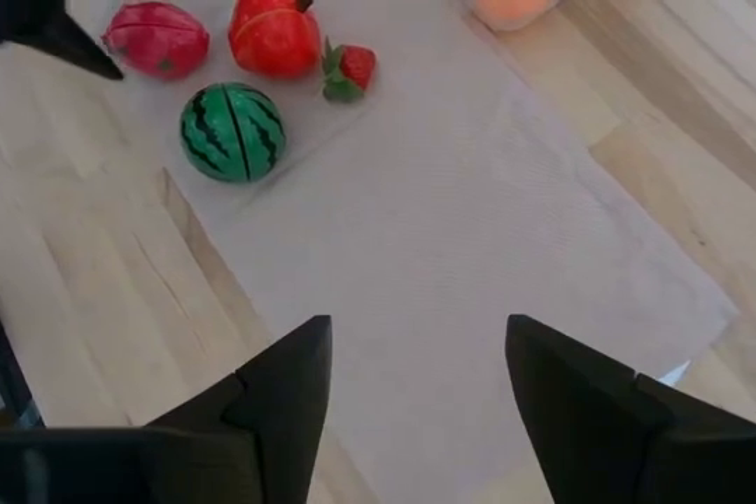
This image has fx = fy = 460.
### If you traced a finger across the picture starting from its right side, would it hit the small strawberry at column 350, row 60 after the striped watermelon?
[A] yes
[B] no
[B]

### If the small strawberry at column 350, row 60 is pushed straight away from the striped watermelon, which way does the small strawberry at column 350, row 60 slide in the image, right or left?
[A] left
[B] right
[B]

